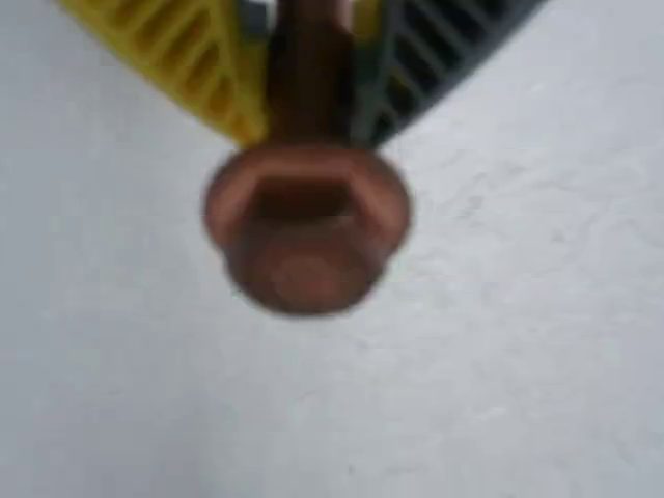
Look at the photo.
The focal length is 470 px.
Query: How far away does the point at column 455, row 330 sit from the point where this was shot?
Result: 28.2 centimetres.
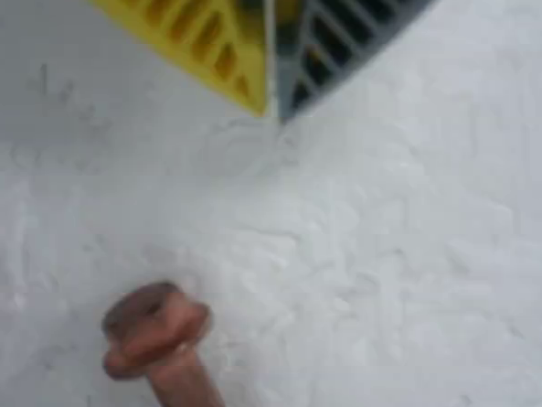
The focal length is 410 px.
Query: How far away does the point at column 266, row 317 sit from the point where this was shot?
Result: 15.6 centimetres.
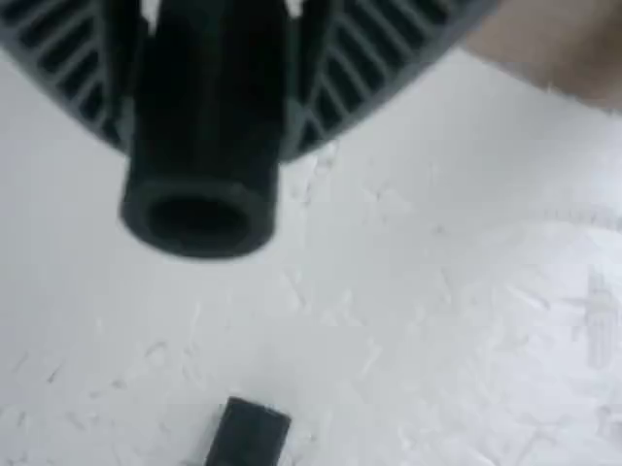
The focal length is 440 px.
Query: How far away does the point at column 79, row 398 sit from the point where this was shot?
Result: 27.5 centimetres.
